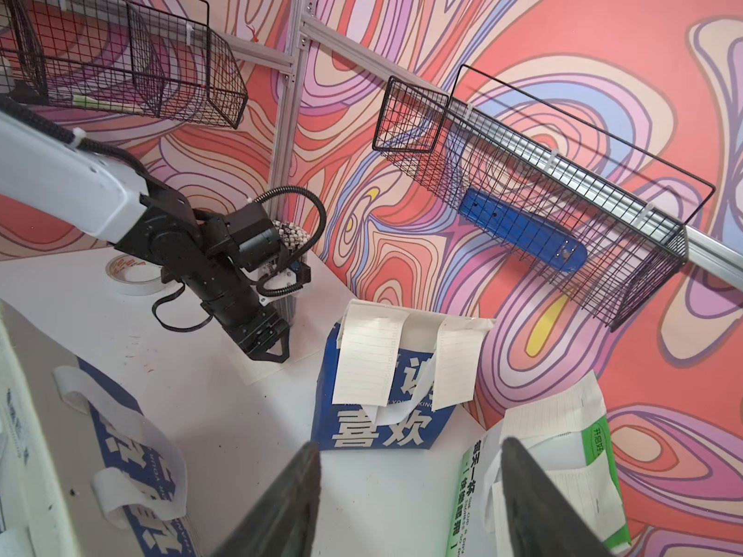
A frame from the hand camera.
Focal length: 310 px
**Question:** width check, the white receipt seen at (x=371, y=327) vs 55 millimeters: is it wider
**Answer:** yes

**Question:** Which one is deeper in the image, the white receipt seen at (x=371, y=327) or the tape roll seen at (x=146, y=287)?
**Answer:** the tape roll

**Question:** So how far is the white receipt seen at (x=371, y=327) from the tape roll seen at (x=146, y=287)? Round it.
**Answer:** 47 centimeters

